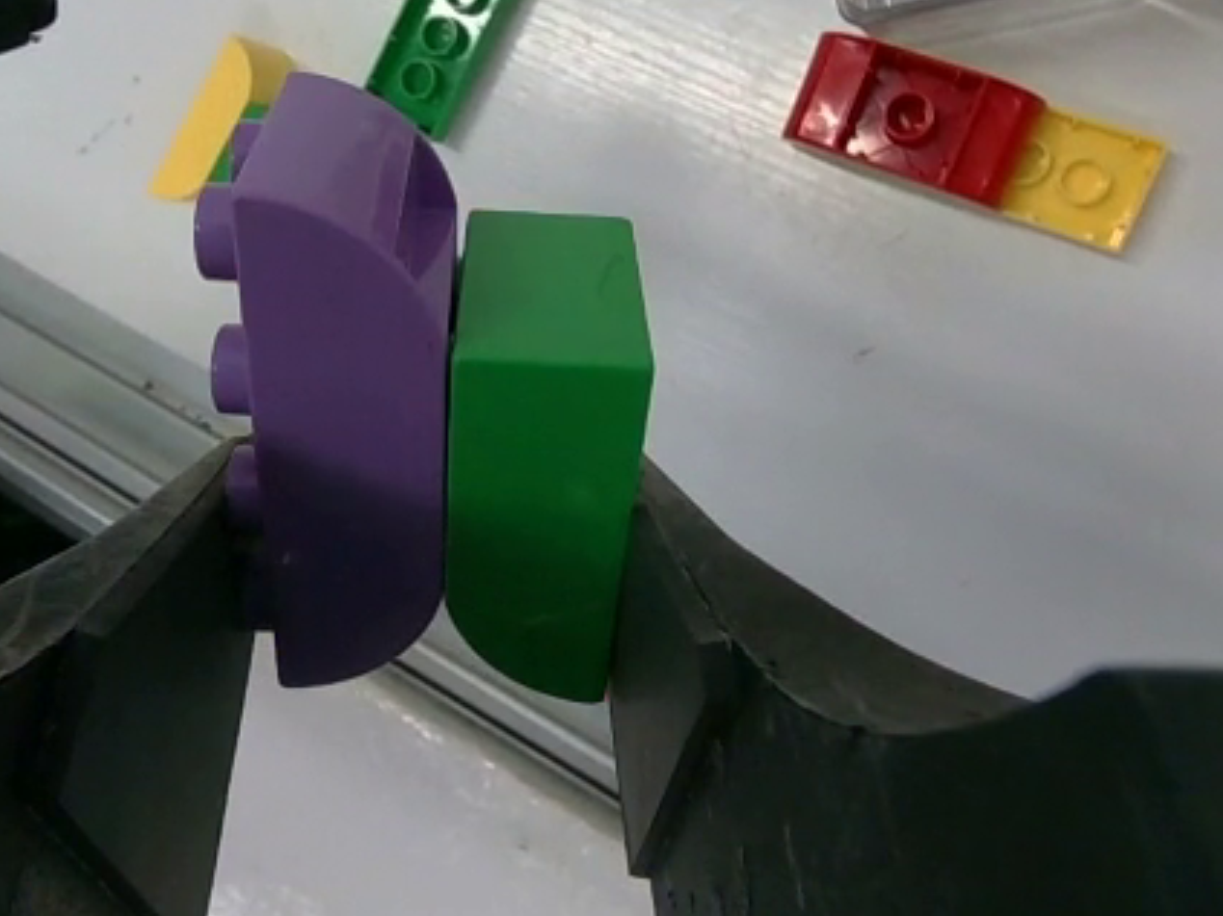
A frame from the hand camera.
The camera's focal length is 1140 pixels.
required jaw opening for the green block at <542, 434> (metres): 0.019
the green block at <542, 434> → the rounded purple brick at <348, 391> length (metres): 0.019
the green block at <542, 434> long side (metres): 0.053
